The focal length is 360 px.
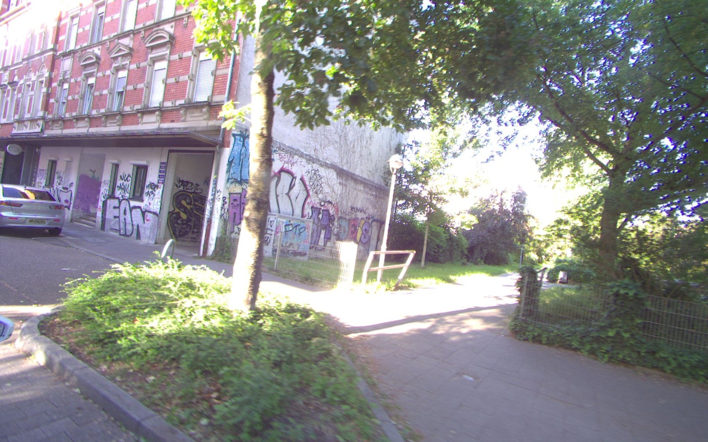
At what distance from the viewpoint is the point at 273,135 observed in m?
4.57

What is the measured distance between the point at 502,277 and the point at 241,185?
1663 cm

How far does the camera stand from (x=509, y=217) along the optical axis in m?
32.1

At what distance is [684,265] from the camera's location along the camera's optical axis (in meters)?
6.52

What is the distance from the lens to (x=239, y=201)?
38.9 ft

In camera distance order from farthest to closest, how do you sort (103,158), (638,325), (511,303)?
(103,158) → (511,303) → (638,325)

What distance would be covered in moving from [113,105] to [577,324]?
18.6 metres

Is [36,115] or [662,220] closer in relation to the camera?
[662,220]

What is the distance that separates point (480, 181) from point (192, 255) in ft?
43.3

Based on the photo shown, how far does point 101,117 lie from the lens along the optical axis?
15999mm

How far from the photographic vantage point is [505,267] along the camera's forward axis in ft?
101

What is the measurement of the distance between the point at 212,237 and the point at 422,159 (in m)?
11.1

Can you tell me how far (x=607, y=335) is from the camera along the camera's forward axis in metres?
6.00

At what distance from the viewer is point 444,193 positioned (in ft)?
59.3

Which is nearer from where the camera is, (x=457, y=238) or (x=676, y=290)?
(x=676, y=290)

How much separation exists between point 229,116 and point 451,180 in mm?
15427

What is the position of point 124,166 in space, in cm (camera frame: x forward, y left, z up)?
(1463, 930, 250)

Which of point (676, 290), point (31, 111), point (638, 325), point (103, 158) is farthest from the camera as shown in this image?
point (31, 111)

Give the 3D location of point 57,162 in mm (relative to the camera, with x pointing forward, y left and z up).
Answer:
(18148, 14874, 3293)

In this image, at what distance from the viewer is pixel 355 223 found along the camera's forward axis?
58.5ft

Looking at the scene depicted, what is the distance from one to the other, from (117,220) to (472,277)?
51.8 feet

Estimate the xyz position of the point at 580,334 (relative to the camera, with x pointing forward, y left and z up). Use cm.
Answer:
(621, -384, -171)

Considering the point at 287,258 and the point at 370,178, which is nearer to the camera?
the point at 287,258
